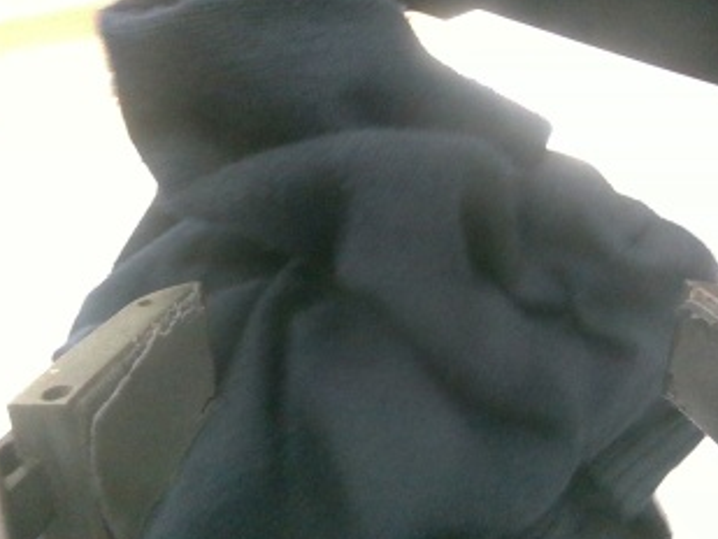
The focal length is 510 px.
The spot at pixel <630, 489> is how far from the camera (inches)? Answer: 5.3 inches
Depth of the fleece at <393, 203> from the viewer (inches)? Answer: 4.4 inches
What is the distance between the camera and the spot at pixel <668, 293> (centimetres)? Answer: 12.6 centimetres
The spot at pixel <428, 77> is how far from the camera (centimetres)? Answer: 12.6 centimetres
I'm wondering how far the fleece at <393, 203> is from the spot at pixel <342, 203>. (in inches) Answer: 0.5 inches
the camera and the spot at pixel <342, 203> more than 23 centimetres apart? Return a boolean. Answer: false
